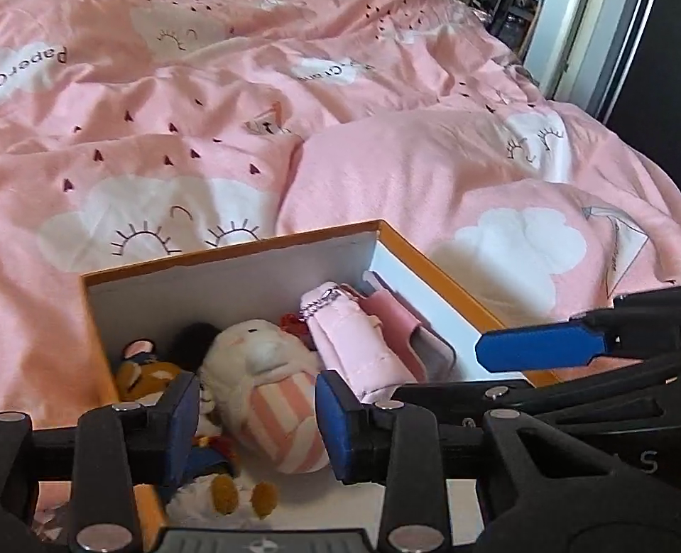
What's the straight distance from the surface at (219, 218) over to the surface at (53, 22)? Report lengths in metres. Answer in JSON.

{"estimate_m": 0.417}

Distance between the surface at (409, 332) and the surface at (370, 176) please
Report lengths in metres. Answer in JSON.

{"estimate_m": 0.201}

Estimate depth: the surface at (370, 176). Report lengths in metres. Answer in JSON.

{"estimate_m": 0.494}

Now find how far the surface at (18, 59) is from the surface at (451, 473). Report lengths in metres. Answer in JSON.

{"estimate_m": 0.698}

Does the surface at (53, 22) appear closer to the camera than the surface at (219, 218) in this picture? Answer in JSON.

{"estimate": false}

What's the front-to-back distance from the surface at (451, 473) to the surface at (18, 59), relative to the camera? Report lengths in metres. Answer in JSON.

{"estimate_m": 0.453}

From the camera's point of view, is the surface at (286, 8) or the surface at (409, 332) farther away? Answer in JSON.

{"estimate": "surface at (286, 8)"}

